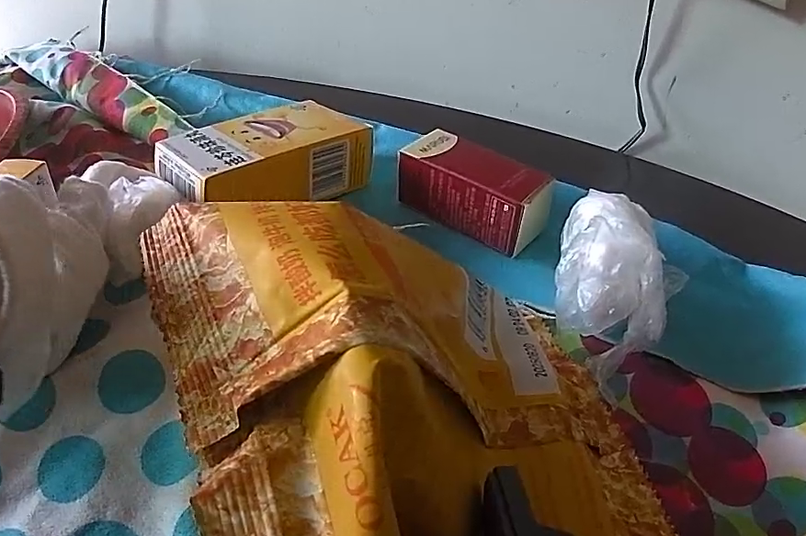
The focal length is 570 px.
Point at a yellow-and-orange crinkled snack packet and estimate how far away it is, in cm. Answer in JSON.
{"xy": [354, 382], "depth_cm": 8.2}
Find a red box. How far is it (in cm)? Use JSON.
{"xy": [460, 183], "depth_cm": 21.9}
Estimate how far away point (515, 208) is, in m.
0.210
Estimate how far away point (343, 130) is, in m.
0.234
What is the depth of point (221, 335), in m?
0.101
